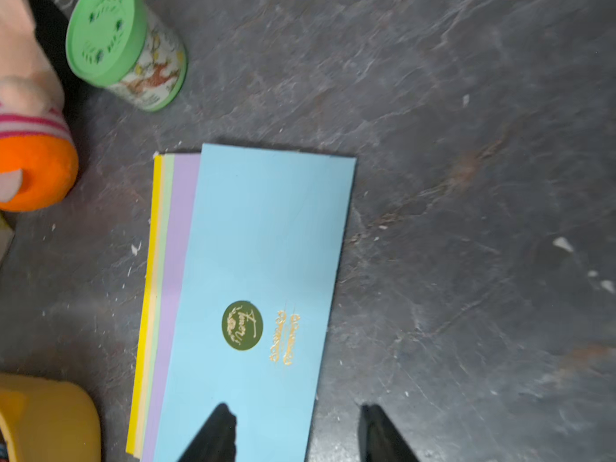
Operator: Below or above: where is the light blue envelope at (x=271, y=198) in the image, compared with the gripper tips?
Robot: Above.
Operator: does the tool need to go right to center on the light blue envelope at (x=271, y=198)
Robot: No.
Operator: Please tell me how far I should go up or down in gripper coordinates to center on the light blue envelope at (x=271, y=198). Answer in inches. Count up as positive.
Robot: 1.0
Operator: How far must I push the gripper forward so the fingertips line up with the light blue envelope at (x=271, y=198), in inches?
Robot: 5.2
